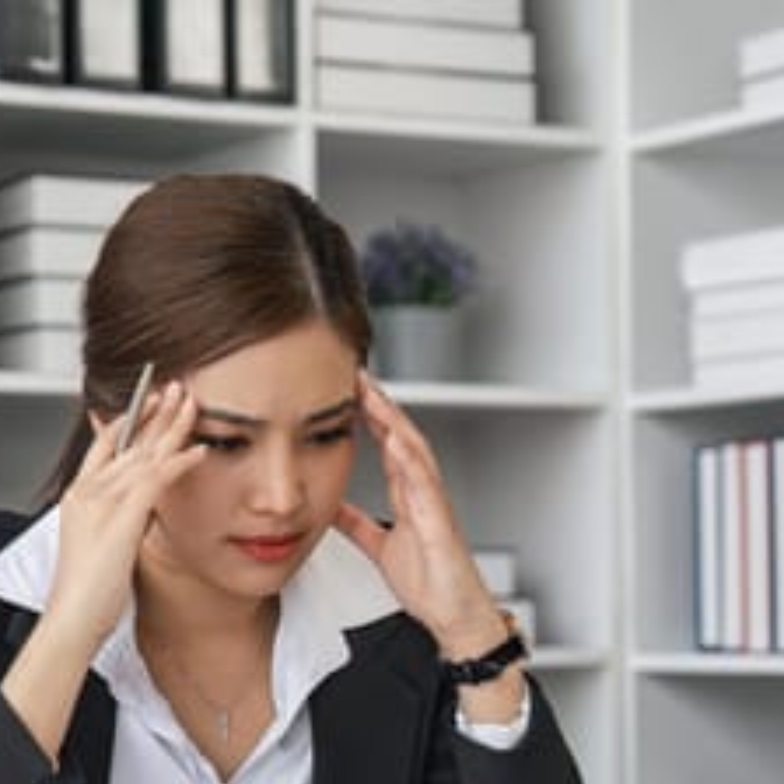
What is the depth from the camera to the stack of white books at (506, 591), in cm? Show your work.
Edge pixels: (485, 548), (534, 646)
Real size across the view ~ 15.4 cm
Size in the image = sqrt((534 - 485)**2 + (646 - 548)**2) = 110 px
Focal length ~ 2700 px
Distance from the camera = focal length * real size / size in the image = 2700 * 15.4 / 110 = 378.0 cm
